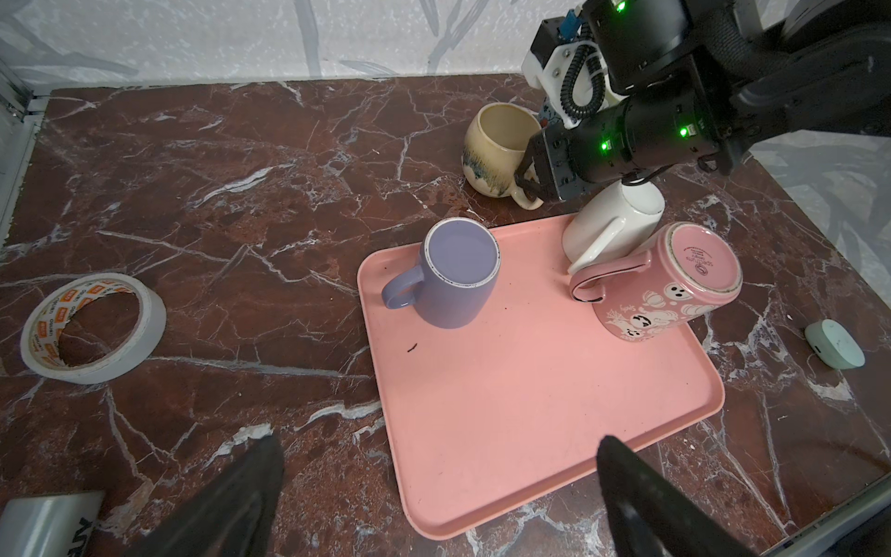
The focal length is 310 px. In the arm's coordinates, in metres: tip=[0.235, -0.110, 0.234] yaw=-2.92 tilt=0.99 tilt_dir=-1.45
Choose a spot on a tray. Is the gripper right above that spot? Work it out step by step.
Tray: pixel (506, 395)
Spot straight below the gripper: (404, 464)
Error right in the picture ≈ 0.103 m
Error up in the picture ≈ 0.058 m
Picture right, in the arm's axes = (cos(yaw), sin(yaw)) = (cos(-2.92), sin(-2.92)) = (-0.976, -0.220)
Picture up, in the arm's axes = (-sin(yaw), cos(yaw)) = (0.220, -0.976)
Move = error right · picture right + error up · picture up = 0.103 · (-0.976, -0.220) + 0.058 · (0.220, -0.976) = (-0.088, -0.079) m
Target = tip + move = (0.235, -0.110) + (-0.088, -0.079) = (0.147, -0.189) m
Length of the move = √((-0.088)² + (-0.079)²) = 0.118 m
Lined up (within 0.02 m)? 0.118 ≥ 0.02, so no
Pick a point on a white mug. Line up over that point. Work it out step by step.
White mug: pixel (610, 227)
Spot straight below the gripper: (404, 464)
Error right in the picture ≈ 0.213 m
Error up in the picture ≈ 0.212 m
Picture right, in the arm's axes = (cos(yaw), sin(yaw)) = (cos(-2.92), sin(-2.92)) = (-0.976, -0.220)
Picture up, in the arm's axes = (-sin(yaw), cos(yaw)) = (0.220, -0.976)
Move = error right · picture right + error up · picture up = 0.213 · (-0.976, -0.220) + 0.212 · (0.220, -0.976) = (-0.161, -0.254) m
Target = tip + move = (0.235, -0.110) + (-0.161, -0.254) = (0.074, -0.364) m
Length of the move = √((-0.161)² + (-0.254)²) = 0.301 m
Lined up before moving (within 0.02 m)? 0.301 ≥ 0.02, so no
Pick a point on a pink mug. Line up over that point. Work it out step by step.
Pink mug: pixel (679, 277)
Spot straight below the gripper: (404, 464)
Error right in the picture ≈ 0.236 m
Error up in the picture ≈ 0.136 m
Picture right, in the arm's axes = (cos(yaw), sin(yaw)) = (cos(-2.92), sin(-2.92)) = (-0.976, -0.220)
Picture up, in the arm's axes = (-sin(yaw), cos(yaw)) = (0.220, -0.976)
Move = error right · picture right + error up · picture up = 0.236 · (-0.976, -0.220) + 0.136 · (0.220, -0.976) = (-0.200, -0.185) m
Target = tip + move = (0.235, -0.110) + (-0.200, -0.185) = (0.035, -0.295) m
Length of the move = √((-0.200)² + (-0.185)²) = 0.272 m
Lined up before moving (within 0.02 m)? 0.272 ≥ 0.02, so no
